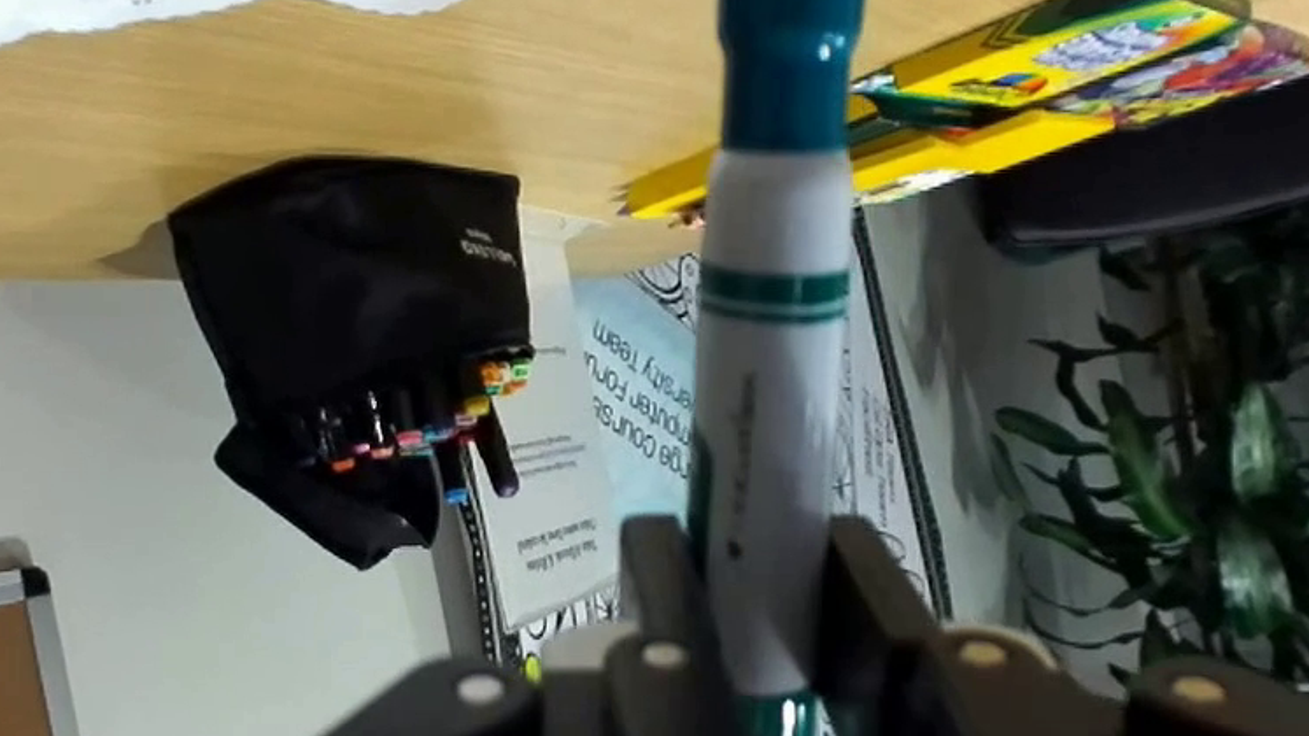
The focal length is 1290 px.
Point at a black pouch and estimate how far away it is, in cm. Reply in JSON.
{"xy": [351, 272], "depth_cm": 69.0}
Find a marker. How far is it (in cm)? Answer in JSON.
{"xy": [771, 405], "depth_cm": 14.6}
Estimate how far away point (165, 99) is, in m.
0.547
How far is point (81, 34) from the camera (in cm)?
46.0
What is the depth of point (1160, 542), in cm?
238.0
